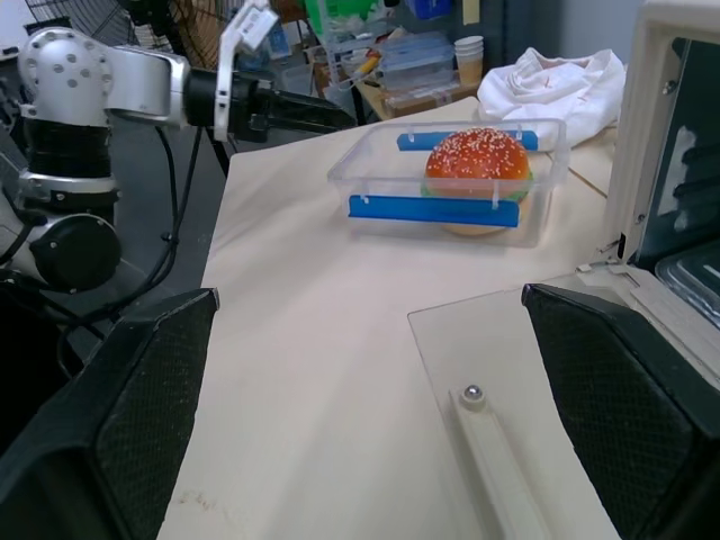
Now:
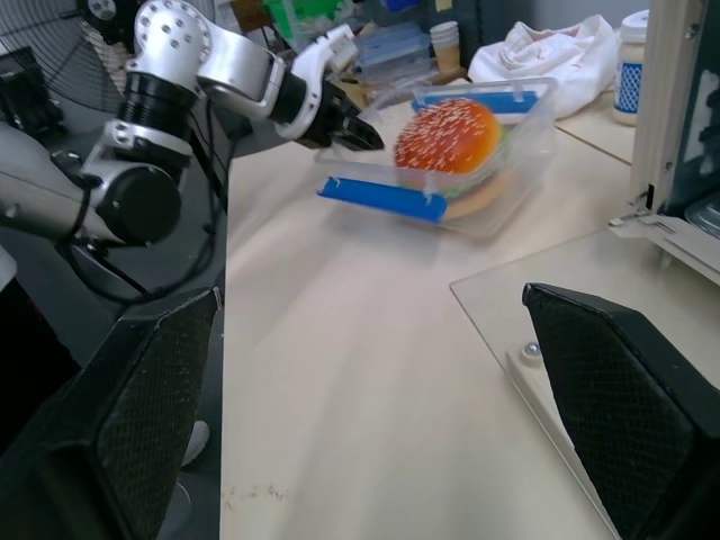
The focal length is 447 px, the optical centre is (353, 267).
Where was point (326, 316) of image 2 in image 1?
[290, 327]
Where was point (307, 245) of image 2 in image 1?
[288, 252]
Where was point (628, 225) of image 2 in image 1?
[596, 272]
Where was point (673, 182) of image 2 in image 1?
[645, 235]
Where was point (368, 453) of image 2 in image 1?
[299, 474]
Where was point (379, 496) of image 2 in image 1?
[300, 519]
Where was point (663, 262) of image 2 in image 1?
hidden
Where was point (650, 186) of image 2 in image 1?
[622, 235]
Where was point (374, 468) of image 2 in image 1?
[301, 490]
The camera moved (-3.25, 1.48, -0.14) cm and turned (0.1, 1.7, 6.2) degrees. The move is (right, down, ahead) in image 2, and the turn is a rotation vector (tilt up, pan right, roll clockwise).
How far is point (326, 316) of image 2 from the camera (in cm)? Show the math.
Same point in image 1: (290, 327)
Lens distortion: small
With the camera's turn undone = (290, 327) rotated by (-0.1, -1.7, -6.2) degrees = (283, 335)
Disparity in x = 283 − 326 = -43 px
Pixels from centre = 283 − 353 = -70 px
Depth = (focal length × move right − pixels from centre × move ahead) / disparity = (447 × (-3.25) − (-70) × (-0.14)) / (-43) = (-1452.75 − 9.8) / (-43) = -1462.55 / (-43) = 34.0 cm
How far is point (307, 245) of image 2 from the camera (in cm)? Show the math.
Same point in image 1: (288, 252)
Lens distortion: small
With the camera's turn undone = (288, 252) rotated by (-0.1, -1.7, -6.2) degrees = (273, 261)
Disparity in x = 273 − 307 = -34 px
Pixels from centre = 273 − 353 = -80 px
Depth = (focal length × move right − pixels from centre × move ahead) / disparity = (447 × (-3.25) − (-80) × (-0.14)) / (-34) = (-1452.75 − 11.2) / (-34) = -1463.95 / (-34) = 43.1 cm
